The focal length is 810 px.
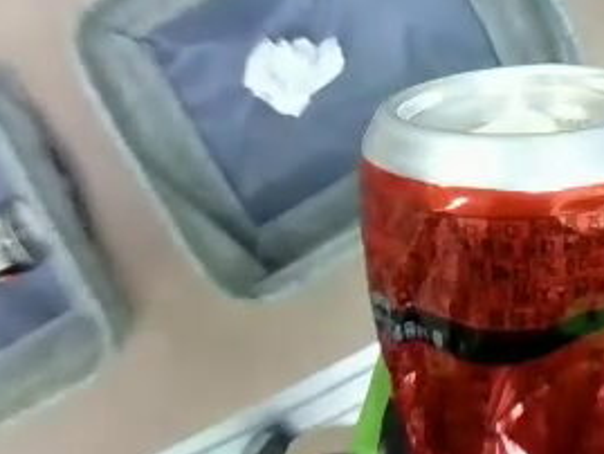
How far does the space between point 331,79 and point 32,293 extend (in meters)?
0.276

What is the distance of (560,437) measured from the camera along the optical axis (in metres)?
0.119

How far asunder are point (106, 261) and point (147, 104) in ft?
0.396

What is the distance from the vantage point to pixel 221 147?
1.867 ft

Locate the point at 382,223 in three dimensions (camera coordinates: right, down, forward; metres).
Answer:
(0.012, 0.000, 0.121)

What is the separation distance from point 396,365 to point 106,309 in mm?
433

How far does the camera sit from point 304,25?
21.70 inches

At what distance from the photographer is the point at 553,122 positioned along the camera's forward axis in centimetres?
11.8

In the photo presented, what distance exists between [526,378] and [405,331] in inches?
0.78

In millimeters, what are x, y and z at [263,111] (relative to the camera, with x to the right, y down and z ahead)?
(-28, -80, 565)

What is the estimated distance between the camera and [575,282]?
10.8cm

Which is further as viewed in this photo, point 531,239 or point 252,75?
point 252,75

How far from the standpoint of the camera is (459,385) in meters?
0.120

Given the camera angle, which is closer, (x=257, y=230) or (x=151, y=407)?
(x=257, y=230)

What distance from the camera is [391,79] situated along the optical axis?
561 millimetres

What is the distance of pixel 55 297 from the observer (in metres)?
0.600

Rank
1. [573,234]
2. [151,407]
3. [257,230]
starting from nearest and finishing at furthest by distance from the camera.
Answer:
[573,234], [257,230], [151,407]

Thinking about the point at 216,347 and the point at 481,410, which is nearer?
the point at 481,410

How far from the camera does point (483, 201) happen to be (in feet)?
0.349

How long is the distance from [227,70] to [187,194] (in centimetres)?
8.9

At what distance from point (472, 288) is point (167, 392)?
0.544 m

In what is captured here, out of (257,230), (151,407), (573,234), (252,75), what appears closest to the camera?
(573,234)

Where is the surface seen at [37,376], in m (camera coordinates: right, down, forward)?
(-0.209, 0.116, 0.607)
